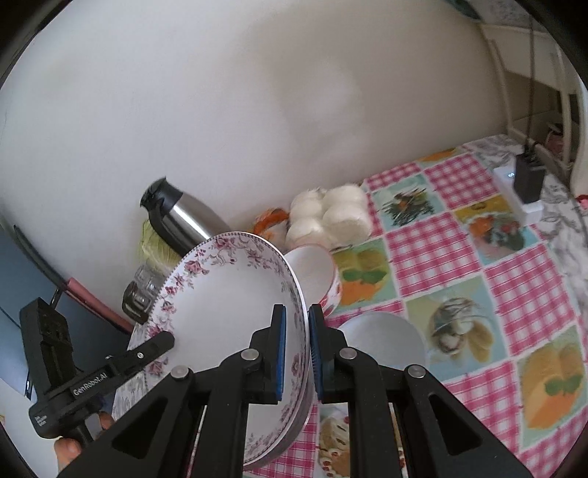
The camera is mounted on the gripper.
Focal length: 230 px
distance from camera to the pink checked tablecloth seen at (434, 253) = 11 inches
nearer of the spot at (376, 249) and the spot at (412, 151) = the spot at (376, 249)
d(the spot at (412, 151), the spot at (201, 295)) = 20 inches
closer to camera (the spot at (350, 255) vs the spot at (201, 295)) = the spot at (201, 295)
the spot at (418, 152) vs the spot at (196, 313) nearer = the spot at (196, 313)
lens-to-spot at (426, 383) distance = 2 inches
